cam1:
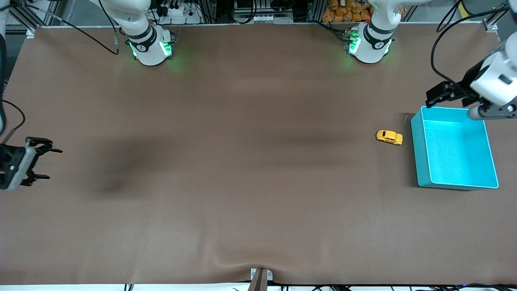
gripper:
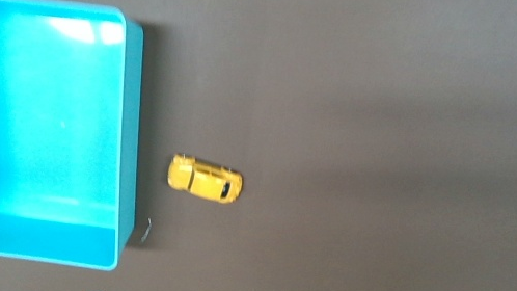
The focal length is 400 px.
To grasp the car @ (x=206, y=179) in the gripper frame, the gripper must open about 0.052 m.
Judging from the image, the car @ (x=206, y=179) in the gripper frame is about 0.108 m long.
